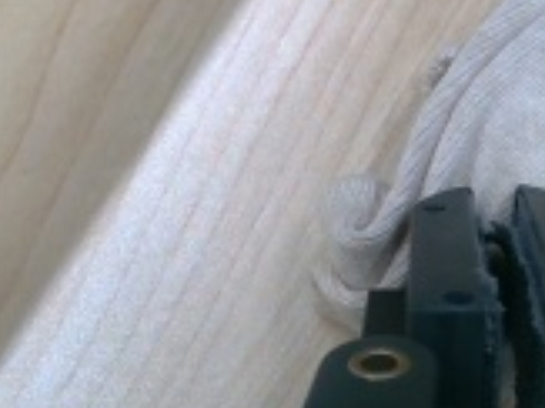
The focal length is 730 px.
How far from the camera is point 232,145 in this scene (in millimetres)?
134

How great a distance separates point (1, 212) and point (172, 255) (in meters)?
0.03

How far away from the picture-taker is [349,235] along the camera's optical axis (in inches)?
4.44

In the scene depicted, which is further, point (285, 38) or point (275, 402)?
point (285, 38)

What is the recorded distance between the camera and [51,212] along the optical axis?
0.13m

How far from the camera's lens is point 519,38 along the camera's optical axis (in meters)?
0.12

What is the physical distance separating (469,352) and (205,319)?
2.42 inches

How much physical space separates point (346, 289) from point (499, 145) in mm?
33

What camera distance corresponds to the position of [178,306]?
0.12 metres

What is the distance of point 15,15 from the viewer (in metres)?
0.15

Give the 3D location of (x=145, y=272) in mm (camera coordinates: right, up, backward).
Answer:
(-20, -12, -127)

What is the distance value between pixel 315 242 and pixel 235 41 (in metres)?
0.04

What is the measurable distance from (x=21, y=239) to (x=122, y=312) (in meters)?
0.02

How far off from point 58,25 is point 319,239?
0.06 meters

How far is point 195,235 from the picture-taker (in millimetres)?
129

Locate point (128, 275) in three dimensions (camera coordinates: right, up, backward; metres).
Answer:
(-0.023, -0.012, -0.128)

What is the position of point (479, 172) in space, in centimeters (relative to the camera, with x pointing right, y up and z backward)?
(3.1, 0.5, -10.8)

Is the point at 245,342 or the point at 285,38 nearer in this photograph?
the point at 245,342

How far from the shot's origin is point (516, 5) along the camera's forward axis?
0.12 metres

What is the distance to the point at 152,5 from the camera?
14.8cm
